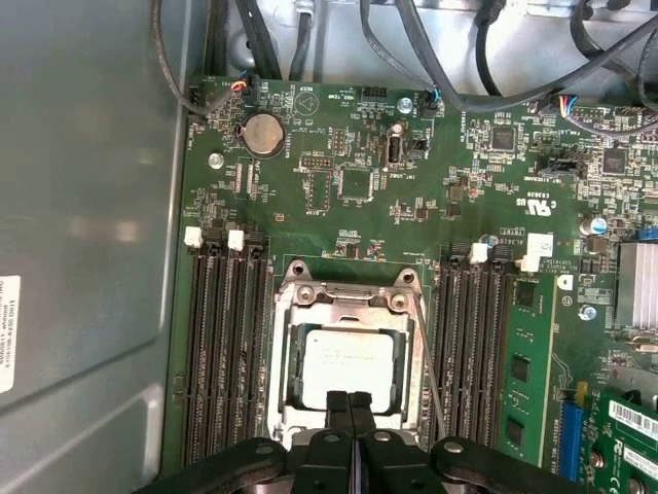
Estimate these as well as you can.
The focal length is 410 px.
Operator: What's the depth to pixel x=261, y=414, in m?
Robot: Approximately 0.206 meters.
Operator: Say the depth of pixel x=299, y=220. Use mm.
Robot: Approximately 208 millimeters.
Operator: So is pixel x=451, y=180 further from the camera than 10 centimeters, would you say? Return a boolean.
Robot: True
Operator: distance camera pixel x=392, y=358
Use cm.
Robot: Approximately 19.9 centimeters.
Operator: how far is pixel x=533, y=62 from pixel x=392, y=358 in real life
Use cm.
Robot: Approximately 17.8 centimeters.
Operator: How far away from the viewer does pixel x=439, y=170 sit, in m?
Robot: Approximately 0.208 meters.
